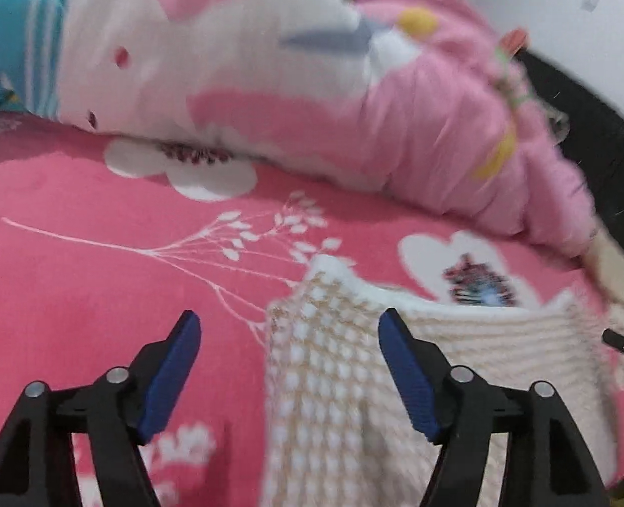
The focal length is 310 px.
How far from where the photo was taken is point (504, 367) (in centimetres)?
25.4

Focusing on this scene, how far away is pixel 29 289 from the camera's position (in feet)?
0.616

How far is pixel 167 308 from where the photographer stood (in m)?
0.235

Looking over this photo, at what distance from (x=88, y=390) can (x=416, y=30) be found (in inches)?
21.10

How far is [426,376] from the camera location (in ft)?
0.274

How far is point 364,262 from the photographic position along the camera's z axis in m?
0.351

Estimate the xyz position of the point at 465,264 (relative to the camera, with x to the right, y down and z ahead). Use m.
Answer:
(0.221, 0.018, 0.406)

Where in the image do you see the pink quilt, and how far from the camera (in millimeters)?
(413,119), 323 millimeters

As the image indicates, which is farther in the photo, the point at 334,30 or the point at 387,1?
the point at 387,1

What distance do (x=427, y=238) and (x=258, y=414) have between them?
329mm

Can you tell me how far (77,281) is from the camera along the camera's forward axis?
0.215 m

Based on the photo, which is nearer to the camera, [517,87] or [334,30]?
[334,30]

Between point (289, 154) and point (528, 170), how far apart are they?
0.382 metres

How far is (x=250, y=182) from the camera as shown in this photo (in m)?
0.383

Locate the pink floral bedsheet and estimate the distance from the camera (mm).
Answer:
(62,279), 209 mm

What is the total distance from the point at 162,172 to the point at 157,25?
0.611 feet

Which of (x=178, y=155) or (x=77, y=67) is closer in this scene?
(x=77, y=67)

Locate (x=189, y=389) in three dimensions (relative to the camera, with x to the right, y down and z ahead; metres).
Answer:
(-0.087, 0.100, 0.196)

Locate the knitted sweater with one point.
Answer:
[338, 410]

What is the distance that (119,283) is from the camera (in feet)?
0.760
